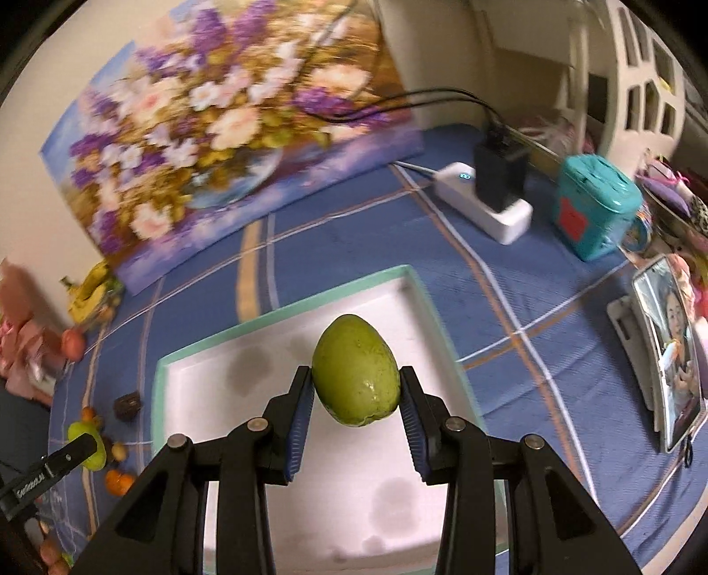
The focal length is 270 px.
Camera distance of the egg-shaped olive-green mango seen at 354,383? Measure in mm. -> 102 mm
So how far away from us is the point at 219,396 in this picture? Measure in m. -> 0.241 m
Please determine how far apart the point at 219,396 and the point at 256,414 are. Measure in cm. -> 5.3 cm
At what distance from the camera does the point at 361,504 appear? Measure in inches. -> 6.3 in
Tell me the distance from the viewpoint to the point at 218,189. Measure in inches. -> 13.5 in
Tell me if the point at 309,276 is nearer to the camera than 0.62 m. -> yes
